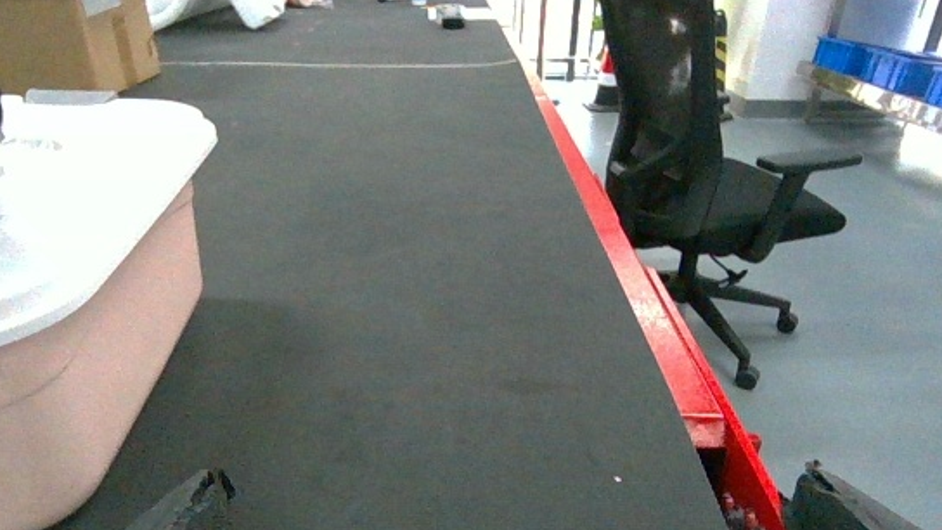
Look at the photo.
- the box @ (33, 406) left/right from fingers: 20.1 centimeters left
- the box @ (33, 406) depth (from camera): 32.3 centimeters
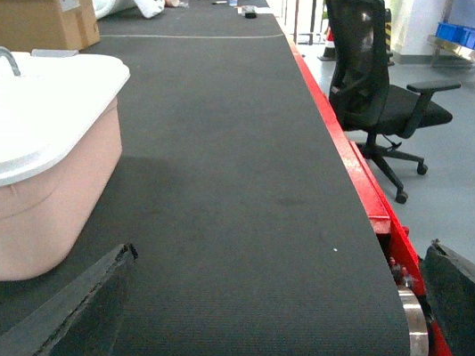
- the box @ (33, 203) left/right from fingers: 19.8 centimeters left
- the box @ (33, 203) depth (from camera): 31.7 centimeters
